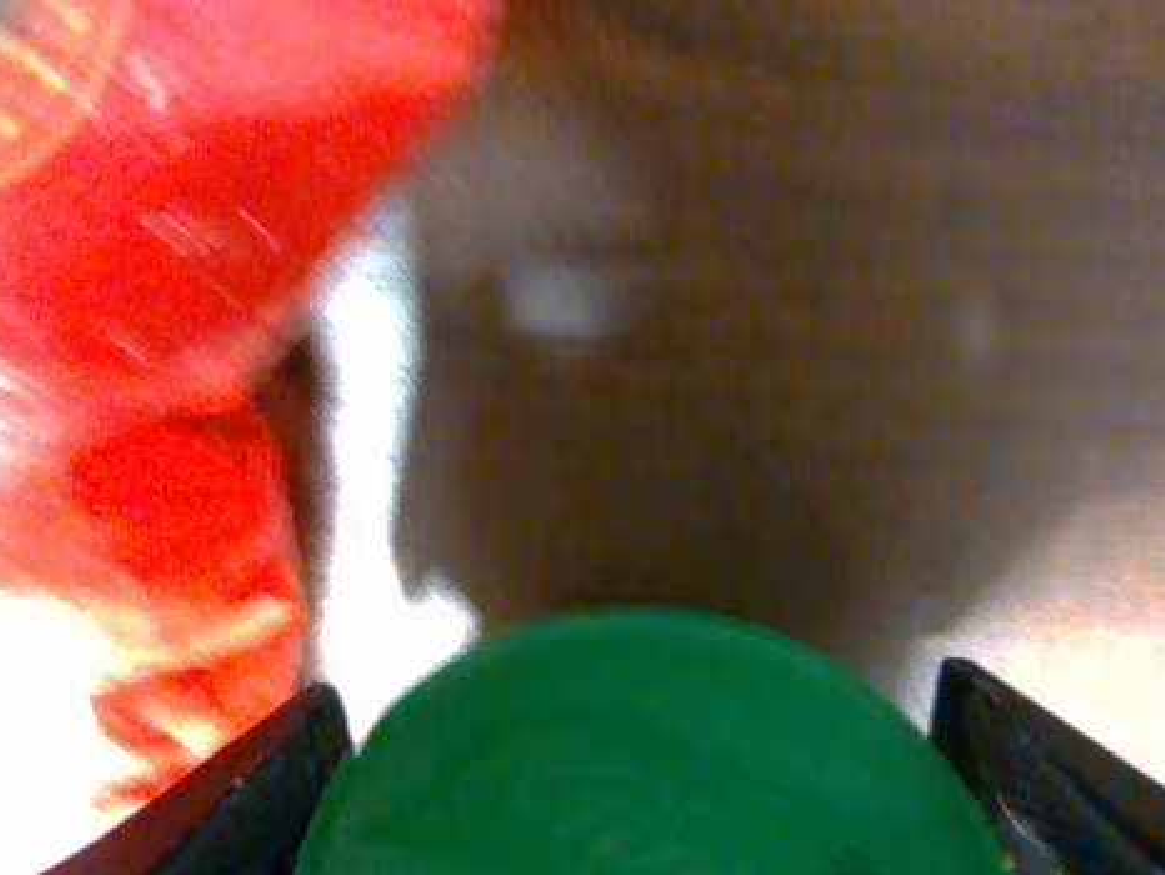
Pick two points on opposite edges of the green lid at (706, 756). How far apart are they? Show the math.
Actual size: about 5.5 cm
Edge pixels: (358, 756), (938, 756)
Size in pixels = 938 - 358 = 580 px
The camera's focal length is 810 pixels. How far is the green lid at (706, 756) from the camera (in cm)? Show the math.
Distance from the camera = focal length * actual size / size in pixels = 810 * 5.5 / 580 = 7.7 cm
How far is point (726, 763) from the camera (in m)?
0.07
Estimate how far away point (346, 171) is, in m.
0.06
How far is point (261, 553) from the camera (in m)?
0.09
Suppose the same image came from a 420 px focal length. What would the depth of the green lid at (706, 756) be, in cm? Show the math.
Distance from the camera = focal length * actual size / size in pixels = 420 * 5.5 / 580 = 4.0 cm
